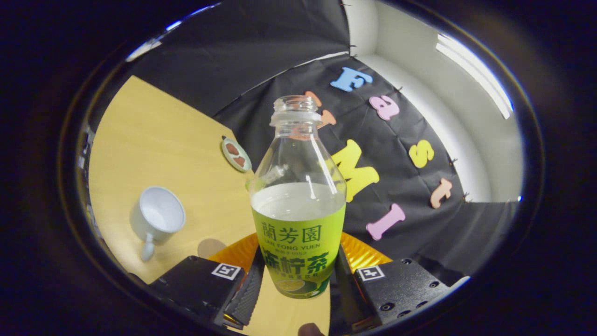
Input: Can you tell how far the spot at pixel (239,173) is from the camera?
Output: 701 millimeters.
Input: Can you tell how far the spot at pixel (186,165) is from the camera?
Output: 371 millimeters.
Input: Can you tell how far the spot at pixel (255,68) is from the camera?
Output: 792 millimeters.
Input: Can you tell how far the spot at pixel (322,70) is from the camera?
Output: 964 millimeters.
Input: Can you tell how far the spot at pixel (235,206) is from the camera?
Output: 498 millimeters.
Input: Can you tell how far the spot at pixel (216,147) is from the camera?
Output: 638 millimeters.
